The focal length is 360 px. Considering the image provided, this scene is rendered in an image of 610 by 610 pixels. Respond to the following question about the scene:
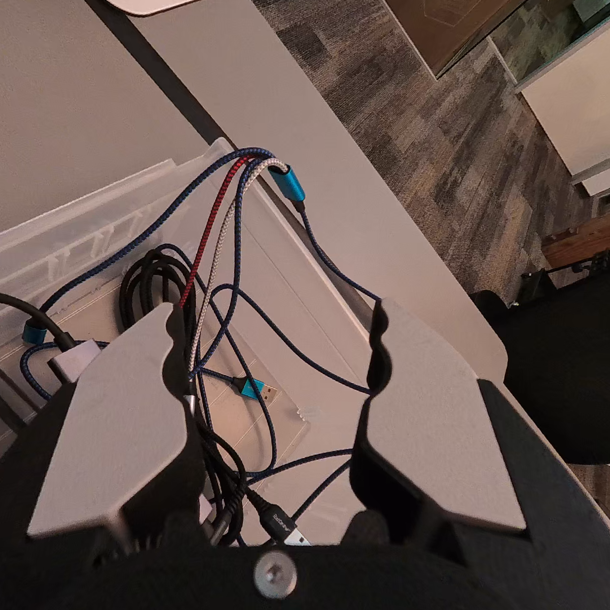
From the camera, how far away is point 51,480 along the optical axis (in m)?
0.062

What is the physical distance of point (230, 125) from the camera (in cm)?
33.3

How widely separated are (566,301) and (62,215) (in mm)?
665

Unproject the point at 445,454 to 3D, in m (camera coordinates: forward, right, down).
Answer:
(0.072, 0.027, 0.030)

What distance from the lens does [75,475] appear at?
0.207 ft

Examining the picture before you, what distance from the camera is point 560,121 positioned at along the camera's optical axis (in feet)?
10.699

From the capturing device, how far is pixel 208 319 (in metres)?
0.268

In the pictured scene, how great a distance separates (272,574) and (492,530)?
37mm

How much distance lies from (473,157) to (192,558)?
2729mm

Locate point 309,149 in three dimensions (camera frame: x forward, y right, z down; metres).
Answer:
(0.389, 0.002, -0.160)

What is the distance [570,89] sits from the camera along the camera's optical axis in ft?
10.170

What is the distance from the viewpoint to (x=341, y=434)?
0.312m

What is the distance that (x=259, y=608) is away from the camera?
0.045m

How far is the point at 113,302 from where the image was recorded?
0.760 ft

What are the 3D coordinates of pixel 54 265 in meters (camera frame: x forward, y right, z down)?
(0.156, -0.114, -0.017)
